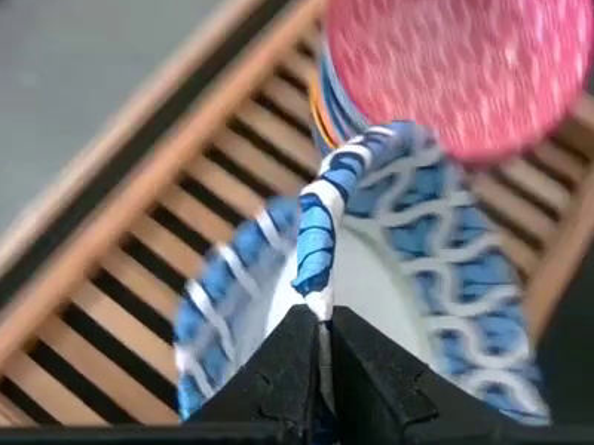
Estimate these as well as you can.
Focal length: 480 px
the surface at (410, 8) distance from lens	23.1 cm
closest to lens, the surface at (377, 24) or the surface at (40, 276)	the surface at (377, 24)
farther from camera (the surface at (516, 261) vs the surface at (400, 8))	the surface at (516, 261)
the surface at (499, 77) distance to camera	23.0 cm
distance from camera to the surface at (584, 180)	33.4 cm
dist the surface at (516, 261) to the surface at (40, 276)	29.4 cm
